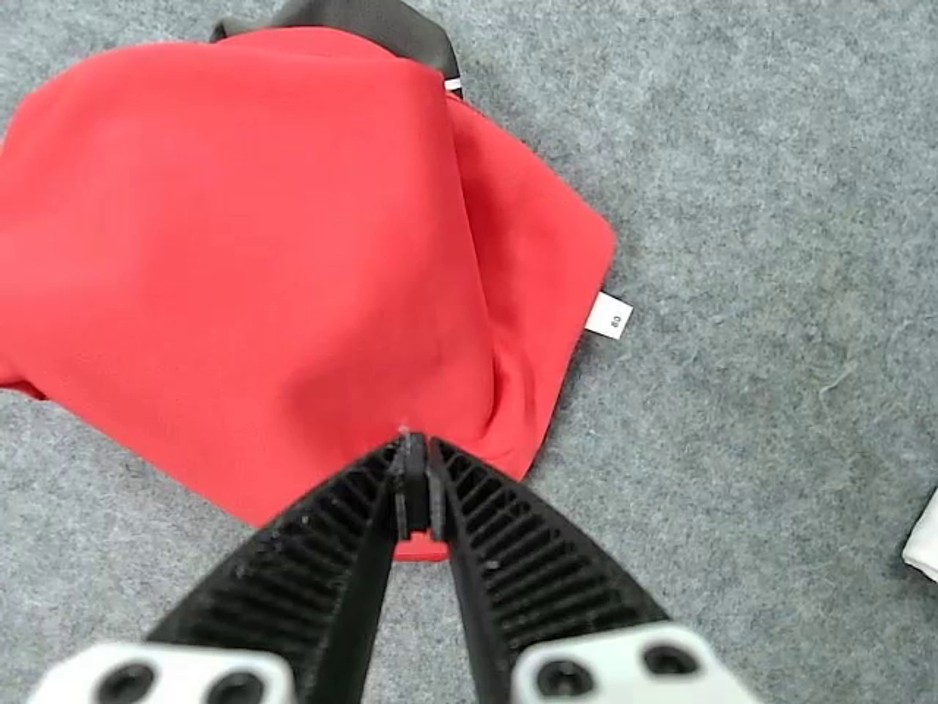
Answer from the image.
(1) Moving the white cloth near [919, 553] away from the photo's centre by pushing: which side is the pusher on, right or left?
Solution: left
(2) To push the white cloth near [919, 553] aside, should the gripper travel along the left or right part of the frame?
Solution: right
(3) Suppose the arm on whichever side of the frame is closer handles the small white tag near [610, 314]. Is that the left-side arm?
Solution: no
